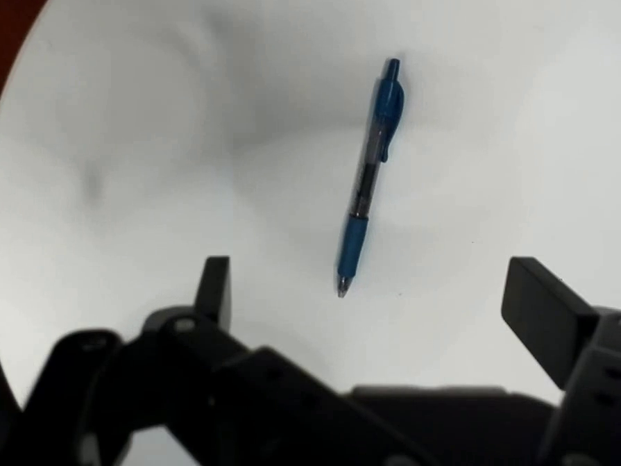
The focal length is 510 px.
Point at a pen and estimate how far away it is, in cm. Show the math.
Pixel: (367, 179)
Edge pixels: (345, 292), (397, 59)
Span in the image = √((397 - 345)² + (292 - 59)²) = 239 px
True span ≈ 13.0 cm
Distance from the camera = focal length · true span / span in the image = 510 · 13.0 / 239 = 27.7 cm
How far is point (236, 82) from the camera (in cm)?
26.7
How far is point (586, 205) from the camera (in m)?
0.277
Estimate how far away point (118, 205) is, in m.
0.295
